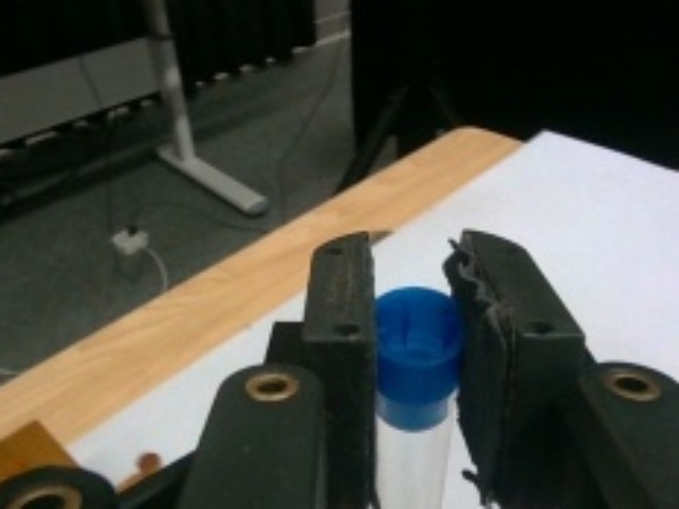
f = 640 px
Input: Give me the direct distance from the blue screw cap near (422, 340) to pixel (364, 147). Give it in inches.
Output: About 61.6 inches, straight-line.
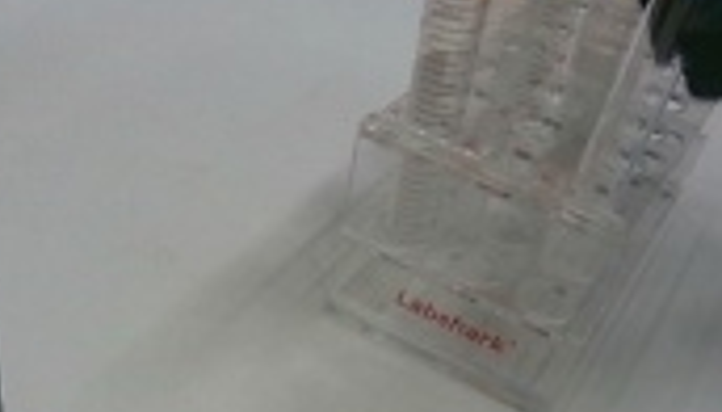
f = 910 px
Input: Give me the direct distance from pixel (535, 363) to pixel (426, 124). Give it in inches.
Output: About 3.1 inches, straight-line.
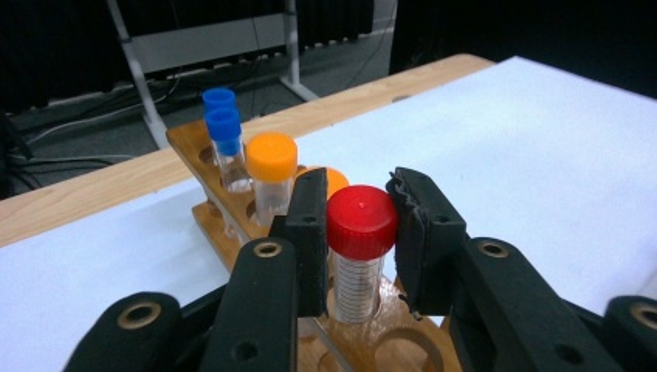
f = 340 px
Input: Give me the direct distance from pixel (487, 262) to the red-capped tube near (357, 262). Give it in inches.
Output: About 1.2 inches, straight-line.
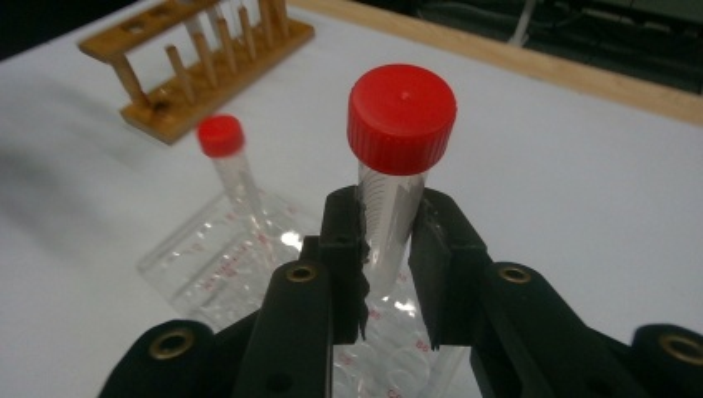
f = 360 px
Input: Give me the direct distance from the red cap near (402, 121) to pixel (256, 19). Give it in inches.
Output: About 20.2 inches, straight-line.
